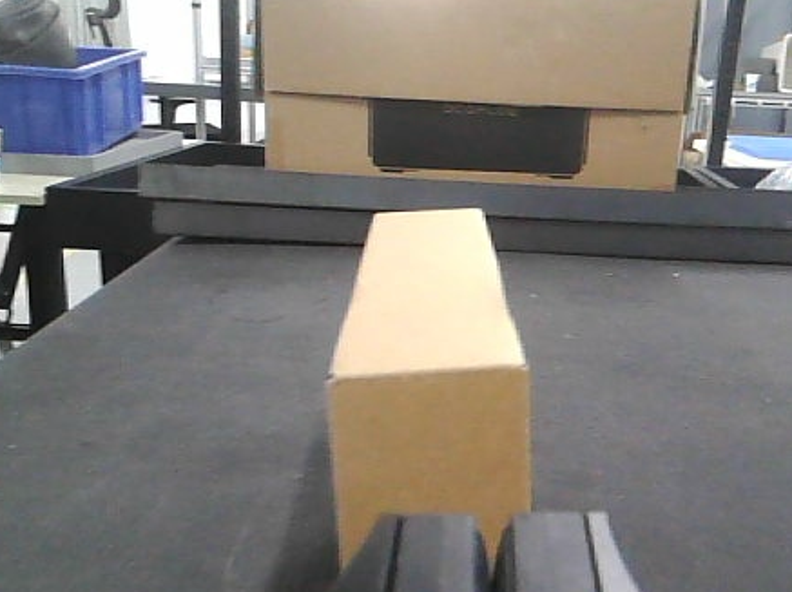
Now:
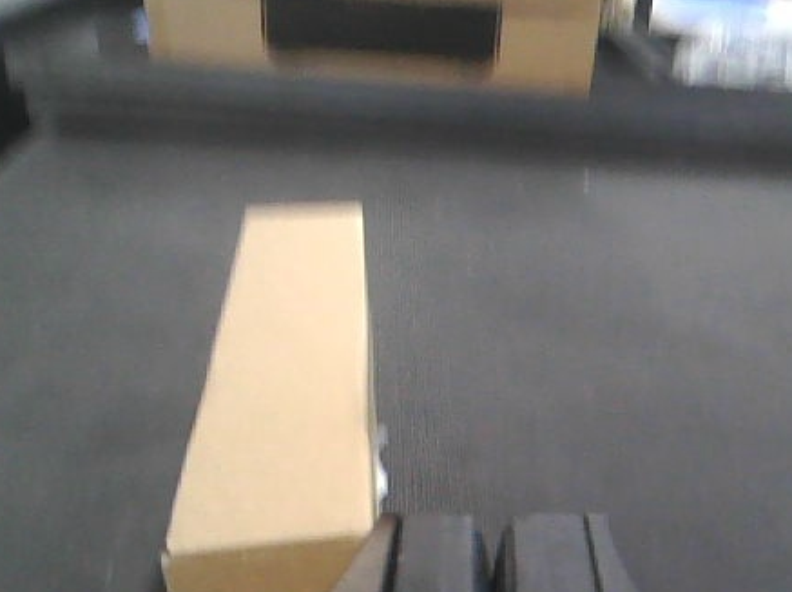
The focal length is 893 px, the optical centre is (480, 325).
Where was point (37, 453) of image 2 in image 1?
[160, 474]
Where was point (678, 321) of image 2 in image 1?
[786, 379]
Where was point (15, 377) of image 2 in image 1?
[139, 417]
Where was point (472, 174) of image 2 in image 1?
[563, 268]
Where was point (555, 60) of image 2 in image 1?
[640, 164]
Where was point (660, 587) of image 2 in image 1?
out of view
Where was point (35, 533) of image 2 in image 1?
[158, 535]
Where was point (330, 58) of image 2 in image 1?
[427, 169]
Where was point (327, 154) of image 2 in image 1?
hidden
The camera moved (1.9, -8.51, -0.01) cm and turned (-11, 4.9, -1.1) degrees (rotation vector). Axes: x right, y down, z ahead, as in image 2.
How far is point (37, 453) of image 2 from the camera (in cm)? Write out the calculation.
Same point in image 1: (160, 474)
Lens distortion: small
With the camera's turn undone = (160, 474) rotated by (11, -4.9, 1.1) degrees = (74, 296)
Parallax in y = 296 − 453 = -157 px
Pixels from centre = 296 − 325 = -29 px
Depth = (focal length × move down − pixels from centre × move ahead) / parallax = (893 × (-8.51) − (-29) × (-0.01)) / (-157) = (-7599.43 − 0.29) / (-157) = -7599.72 / (-157) = 48.4 cm
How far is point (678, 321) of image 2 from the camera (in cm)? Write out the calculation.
Same point in image 1: (786, 379)
Lens distortion: small
With the camera's turn undone = (786, 379) rotated by (11, -4.9, 1.1) degrees = (705, 213)
Parallax in y = 213 − 321 = -108 px
Pixels from centre = 213 − 325 = -112 px
Depth = (focal length × move down − pixels from centre × move ahead) / parallax = (893 × (-8.51) − (-112) × (-0.01)) / (-108) = (-7599.43 − 1.12) / (-108) = -7600.55 / (-108) = 70.4 cm
